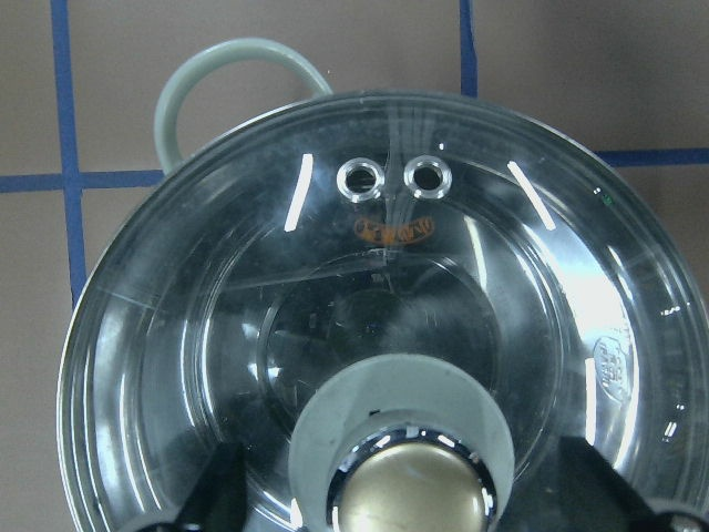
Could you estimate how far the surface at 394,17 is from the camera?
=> The surface at 394,17 sits about 12.1 in away.
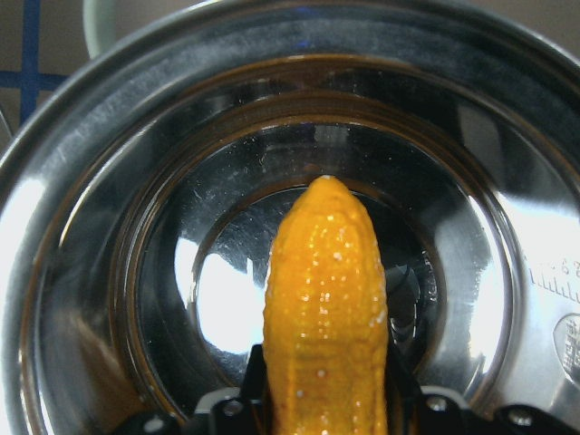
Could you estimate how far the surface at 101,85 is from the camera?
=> The surface at 101,85 sits about 5.1 in away.
